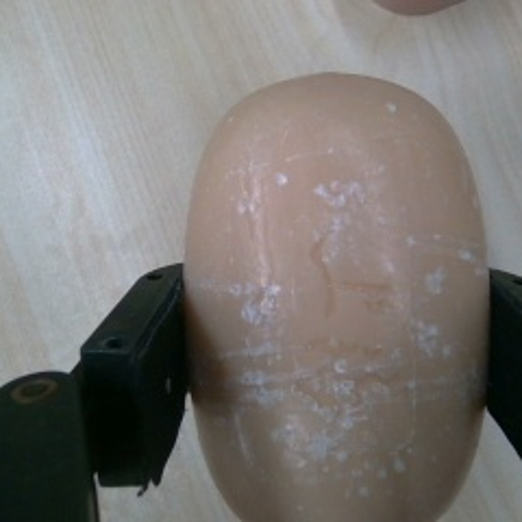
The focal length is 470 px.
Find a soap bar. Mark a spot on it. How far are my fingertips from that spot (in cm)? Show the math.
Where the fingertips would meet: at (321, 288), depth: about 11.2 cm
Soap bar: at (338, 283), depth: about 7.0 cm
Ahead = object depth - fingertip depth = 7.0 - 11.2 = -4.2 cm
Right of the fingertips: about -0.1 cm
Down from the fingertips: about -0.3 cm
Distance = sqrt(ahead^2 + right^2 + down^2) = sqrt((-4.2)^2 + (-0.1)^2 + (-0.3)^2) = 4.2 cm
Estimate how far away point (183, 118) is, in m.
0.16
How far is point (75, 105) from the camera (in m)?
0.16
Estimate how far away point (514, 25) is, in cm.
15.8
